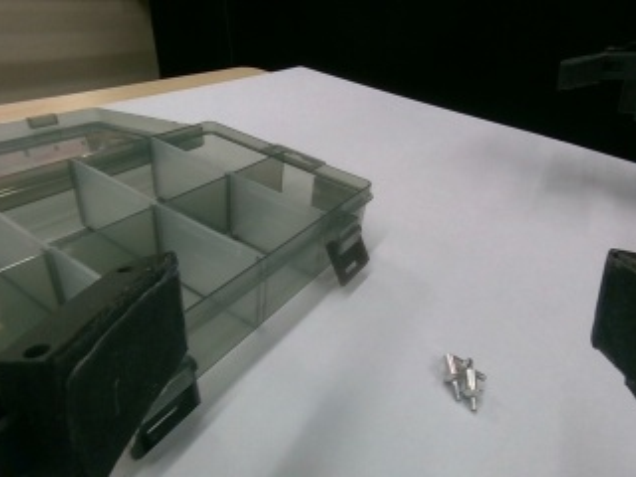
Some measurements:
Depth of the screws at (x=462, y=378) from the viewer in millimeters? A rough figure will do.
186 millimetres
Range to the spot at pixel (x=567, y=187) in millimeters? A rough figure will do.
383 millimetres
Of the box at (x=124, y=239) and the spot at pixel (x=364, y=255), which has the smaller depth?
the box at (x=124, y=239)
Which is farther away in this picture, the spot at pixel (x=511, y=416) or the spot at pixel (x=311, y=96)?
the spot at pixel (x=311, y=96)
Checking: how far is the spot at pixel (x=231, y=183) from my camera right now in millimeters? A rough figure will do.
240 millimetres
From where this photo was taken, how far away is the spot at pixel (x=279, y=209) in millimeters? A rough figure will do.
229 millimetres
